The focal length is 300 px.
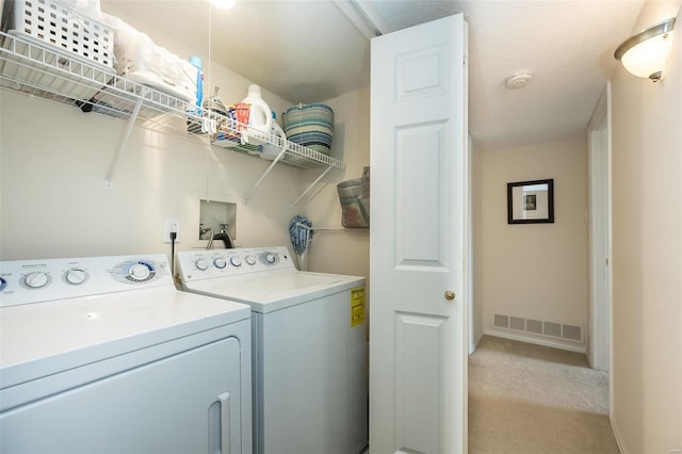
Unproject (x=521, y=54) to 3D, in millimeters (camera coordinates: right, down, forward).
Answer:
(1019, -971, 1698)

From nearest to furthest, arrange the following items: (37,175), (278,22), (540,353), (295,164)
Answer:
(37,175) < (278,22) < (295,164) < (540,353)

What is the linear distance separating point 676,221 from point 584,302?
99.2 inches

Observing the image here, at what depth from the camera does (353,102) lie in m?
2.27

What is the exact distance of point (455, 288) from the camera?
1299mm

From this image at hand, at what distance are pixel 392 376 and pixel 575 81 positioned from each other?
2182mm

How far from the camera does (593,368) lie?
103 inches

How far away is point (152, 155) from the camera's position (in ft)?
5.13

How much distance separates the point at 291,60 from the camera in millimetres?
1854

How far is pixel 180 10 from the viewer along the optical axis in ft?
4.77

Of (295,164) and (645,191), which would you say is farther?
(295,164)

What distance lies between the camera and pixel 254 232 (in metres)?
2.07

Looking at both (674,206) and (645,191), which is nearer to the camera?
(674,206)

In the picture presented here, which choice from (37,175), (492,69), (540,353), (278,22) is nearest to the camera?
(37,175)

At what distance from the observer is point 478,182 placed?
3404 mm

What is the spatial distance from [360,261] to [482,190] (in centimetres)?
215

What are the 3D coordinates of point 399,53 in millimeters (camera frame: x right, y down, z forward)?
(278, -828, 1439)

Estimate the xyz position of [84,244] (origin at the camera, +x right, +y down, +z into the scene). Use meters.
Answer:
(-1.13, 0.08, 1.33)

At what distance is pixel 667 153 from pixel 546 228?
239 cm

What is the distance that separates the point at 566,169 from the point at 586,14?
212 centimetres

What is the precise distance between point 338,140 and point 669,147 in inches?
69.6

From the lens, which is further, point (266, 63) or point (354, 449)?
point (266, 63)

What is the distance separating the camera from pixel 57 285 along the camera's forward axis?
1091 mm
